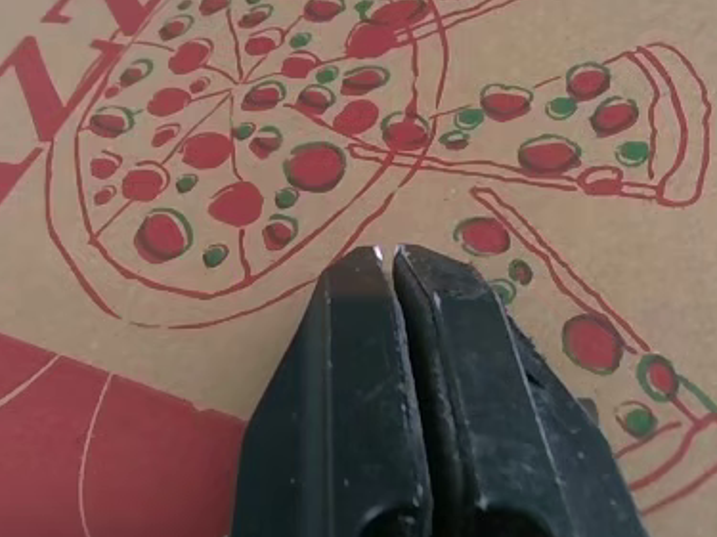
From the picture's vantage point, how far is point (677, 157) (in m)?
0.107

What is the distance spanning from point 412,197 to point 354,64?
0.034 m

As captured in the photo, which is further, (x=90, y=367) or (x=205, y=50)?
(x=205, y=50)

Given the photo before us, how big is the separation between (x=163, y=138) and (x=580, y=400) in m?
0.087

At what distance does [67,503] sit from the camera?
101mm

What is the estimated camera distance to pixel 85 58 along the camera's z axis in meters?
0.160

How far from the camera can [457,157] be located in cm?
11.7

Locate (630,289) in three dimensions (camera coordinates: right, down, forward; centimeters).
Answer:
(3.4, 0.3, 9.8)

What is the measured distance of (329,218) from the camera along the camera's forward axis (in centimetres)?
11.7

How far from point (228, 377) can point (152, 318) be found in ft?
0.058

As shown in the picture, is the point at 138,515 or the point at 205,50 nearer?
the point at 138,515

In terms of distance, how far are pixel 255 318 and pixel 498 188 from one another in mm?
40

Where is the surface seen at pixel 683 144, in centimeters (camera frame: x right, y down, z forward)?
(4.6, -1.8, 10.7)

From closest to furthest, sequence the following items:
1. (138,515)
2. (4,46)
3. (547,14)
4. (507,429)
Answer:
(507,429), (138,515), (547,14), (4,46)

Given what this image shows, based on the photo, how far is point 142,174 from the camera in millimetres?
133

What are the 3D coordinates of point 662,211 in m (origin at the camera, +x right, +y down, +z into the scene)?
(0.041, -0.008, 0.103)

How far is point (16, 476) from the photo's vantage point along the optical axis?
0.105m

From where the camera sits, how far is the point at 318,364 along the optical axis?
69 millimetres

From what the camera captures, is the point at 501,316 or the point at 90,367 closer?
the point at 501,316

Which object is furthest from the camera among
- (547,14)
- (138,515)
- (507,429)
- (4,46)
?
(4,46)

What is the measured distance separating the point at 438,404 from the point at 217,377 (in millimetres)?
47

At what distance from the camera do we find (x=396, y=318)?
74 millimetres
